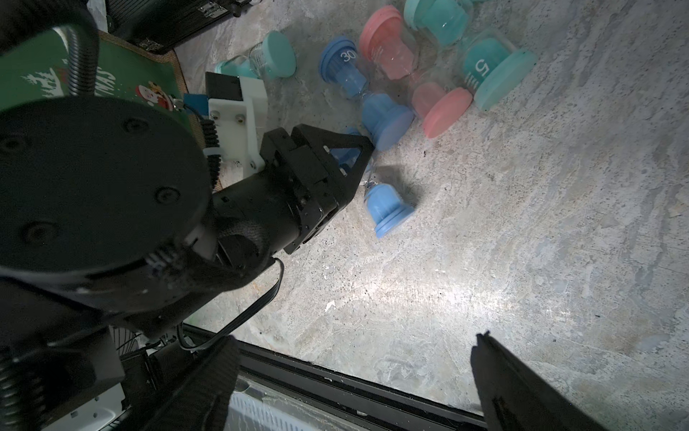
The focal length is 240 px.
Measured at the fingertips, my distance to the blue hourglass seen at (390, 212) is 14.6 cm.
